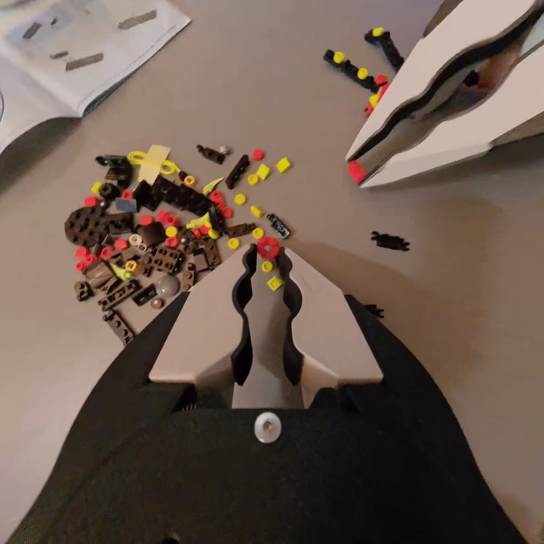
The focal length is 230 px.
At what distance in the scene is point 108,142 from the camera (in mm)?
187

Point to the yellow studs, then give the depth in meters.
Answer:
[267,266], 0.166 meters

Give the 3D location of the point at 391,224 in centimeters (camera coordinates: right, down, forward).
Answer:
(9.2, -3.6, 17.5)

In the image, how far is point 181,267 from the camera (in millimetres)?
167

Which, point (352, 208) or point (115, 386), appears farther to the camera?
point (352, 208)

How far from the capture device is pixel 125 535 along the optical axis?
0.04 meters

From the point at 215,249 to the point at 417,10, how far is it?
0.30 m

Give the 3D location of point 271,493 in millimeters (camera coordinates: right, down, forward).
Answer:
(0, 40, 41)

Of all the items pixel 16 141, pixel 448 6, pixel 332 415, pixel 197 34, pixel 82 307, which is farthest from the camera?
pixel 197 34

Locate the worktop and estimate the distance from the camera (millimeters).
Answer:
(294, 118), 193 millimeters

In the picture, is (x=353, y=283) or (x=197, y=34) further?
(x=197, y=34)

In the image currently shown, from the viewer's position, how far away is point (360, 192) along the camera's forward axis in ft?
0.59

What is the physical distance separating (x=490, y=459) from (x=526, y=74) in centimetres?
21.2

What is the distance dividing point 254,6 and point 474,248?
291 mm

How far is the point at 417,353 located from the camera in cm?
15.7

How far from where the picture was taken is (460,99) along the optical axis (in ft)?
0.63

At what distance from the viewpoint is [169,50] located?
0.673 feet

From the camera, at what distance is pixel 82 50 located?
0.20m

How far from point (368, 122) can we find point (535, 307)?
176 mm
